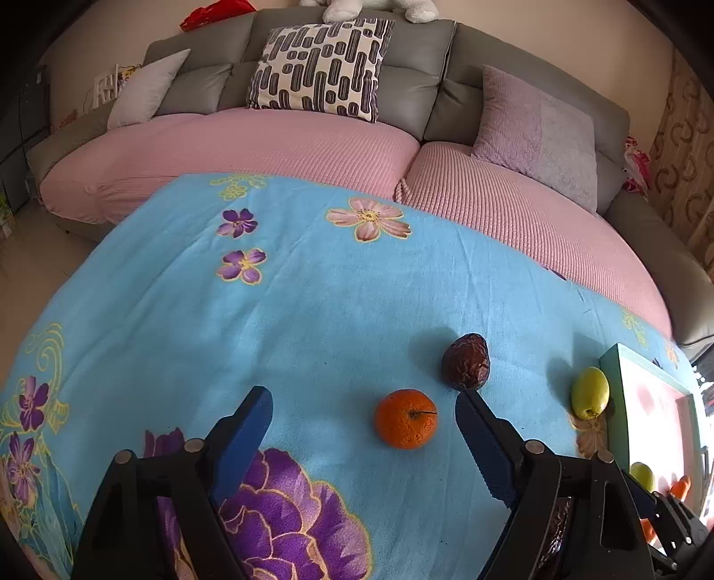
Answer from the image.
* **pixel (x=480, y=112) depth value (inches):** 23.3
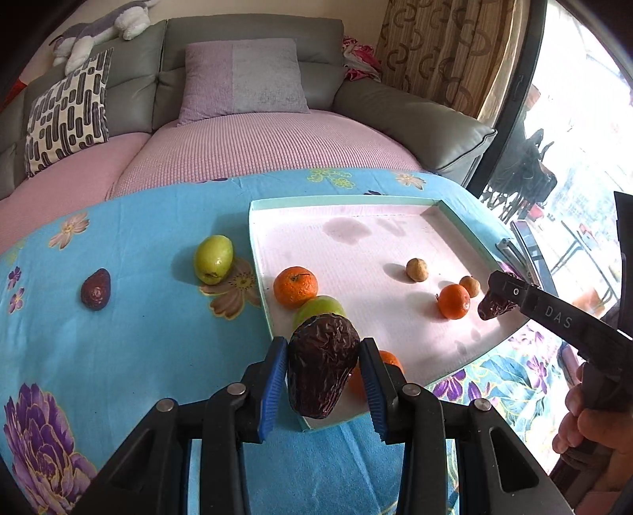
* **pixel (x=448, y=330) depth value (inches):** 8.6
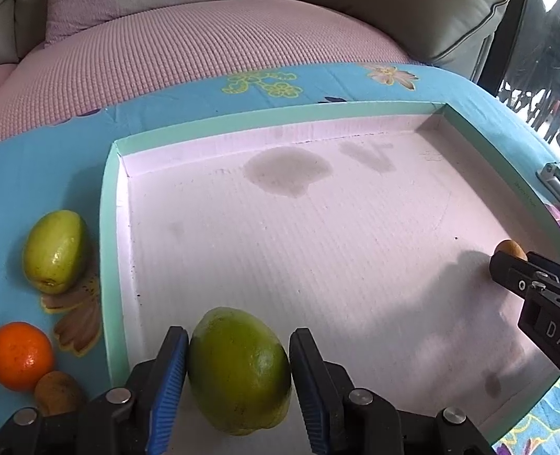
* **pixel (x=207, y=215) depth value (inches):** 7.4
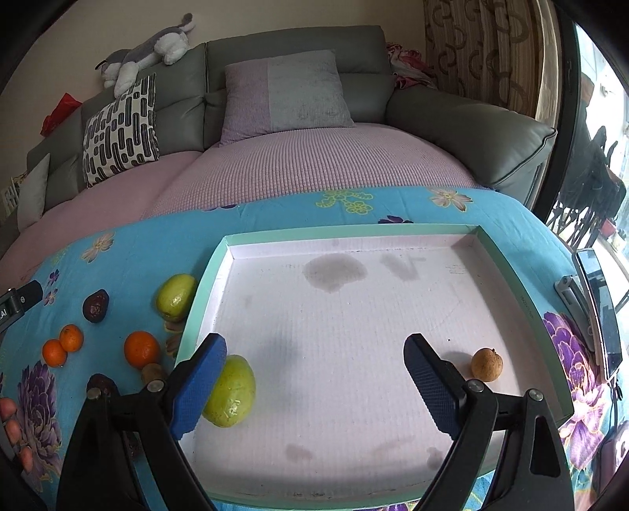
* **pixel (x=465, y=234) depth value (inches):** 9.3
